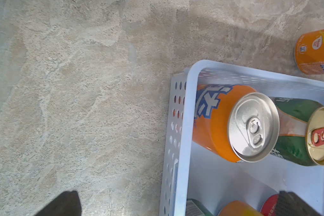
How far up or down in the gripper frame must the TCP shift to be aligned with the red can near (269, 205), in mm? Use a full sentence.
Looking through the wrist camera, the vertical separation between the gripper's forward line and the red can near (269, 205) is 211 mm down.
Side of the red can near (269, 205) with respect to the end effector: left or right? Use a full sentence.
Compared with the jaws, the red can near (269, 205) is off to the right.
From the fingertips, how far forward (along the gripper axis) is the red can near (269, 205), in mm? Use a full sentence.
To be level with the red can near (269, 205), the gripper must still advance 140 mm.
